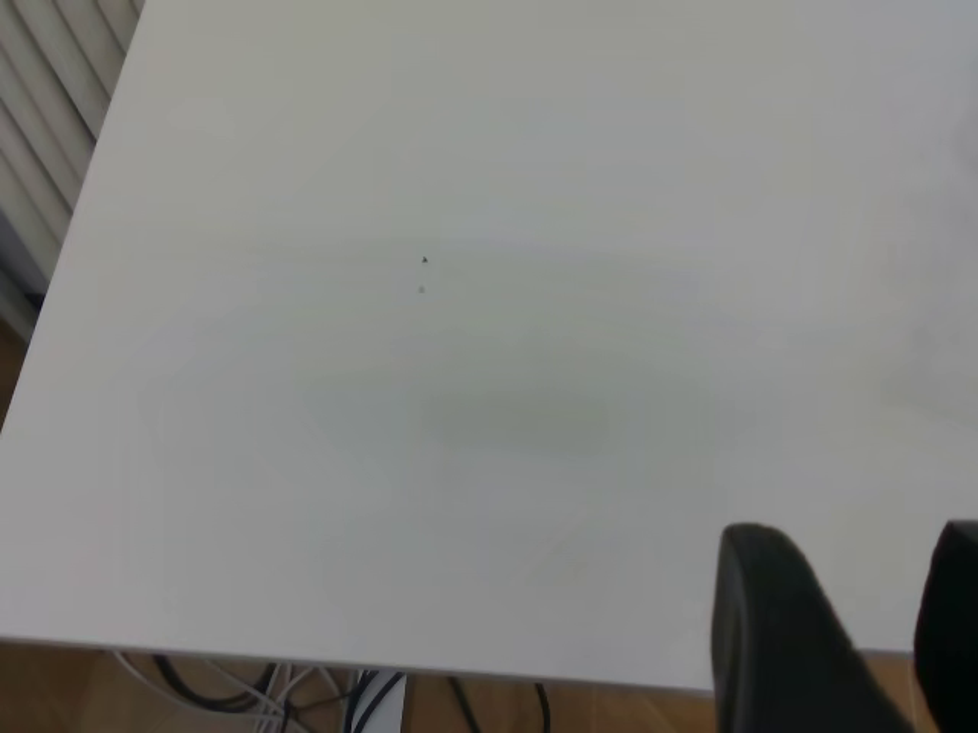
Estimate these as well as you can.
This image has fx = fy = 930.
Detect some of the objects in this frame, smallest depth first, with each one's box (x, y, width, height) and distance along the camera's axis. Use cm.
- white radiator: [0, 0, 144, 337], 93.3 cm
- black cable: [153, 655, 124, 58], 101.3 cm

